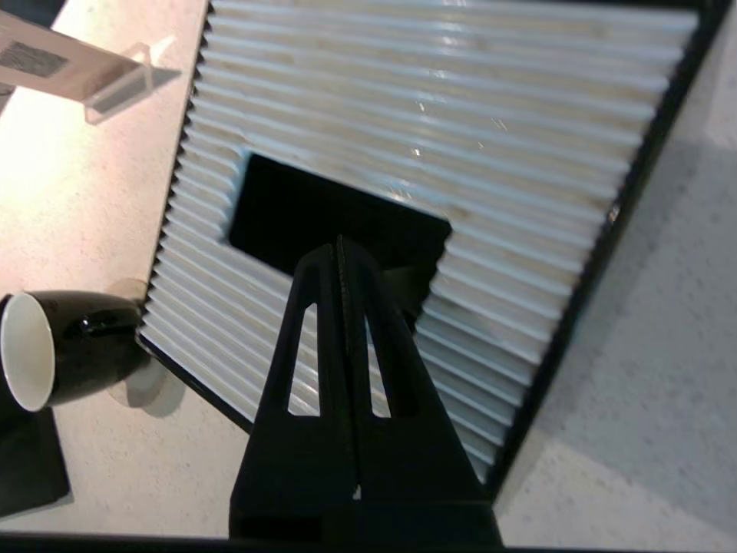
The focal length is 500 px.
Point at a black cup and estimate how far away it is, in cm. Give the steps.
Pixel: (70, 350)
Opposite edges: (66, 291), (79, 397)
Apparent span = sqrt((79 - 66)^2 + (397 - 291)^2) = 107 px
Actual span ≈ 8.2 cm
Distance = focal length * actual span / apparent span = 500 * 8.2 / 107 = 38.3 cm
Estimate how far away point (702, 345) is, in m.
0.20
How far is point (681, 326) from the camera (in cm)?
20.8
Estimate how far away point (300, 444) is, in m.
0.08
